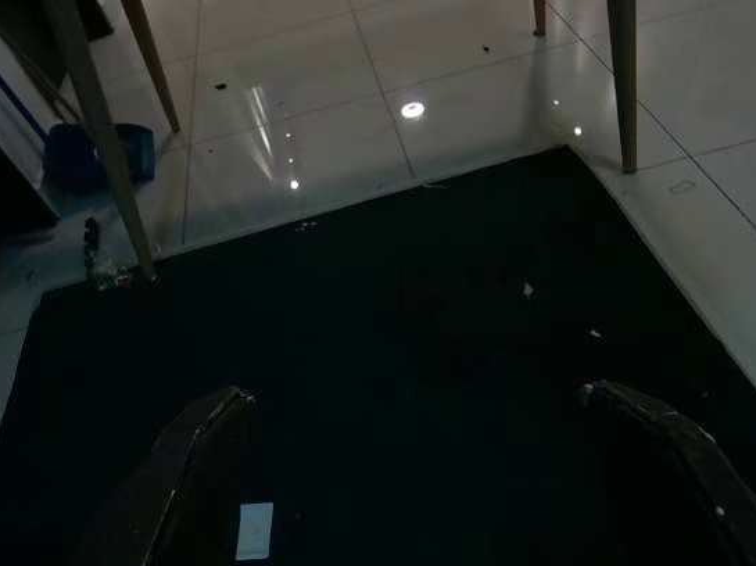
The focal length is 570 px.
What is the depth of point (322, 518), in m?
0.85
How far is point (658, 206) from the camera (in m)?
1.09
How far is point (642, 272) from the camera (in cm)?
100.7
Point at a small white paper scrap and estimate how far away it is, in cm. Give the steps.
Position in the image: (254, 534)
Edges: (252, 559), (257, 504)
Span in the image = √((257 − 252)² + (559 − 504)²) = 55 px
Physical span ≈ 8.0 cm
Distance from the camera = focal length × physical span / span in the image = 570 × 8.0 / 55 = 82.9 cm
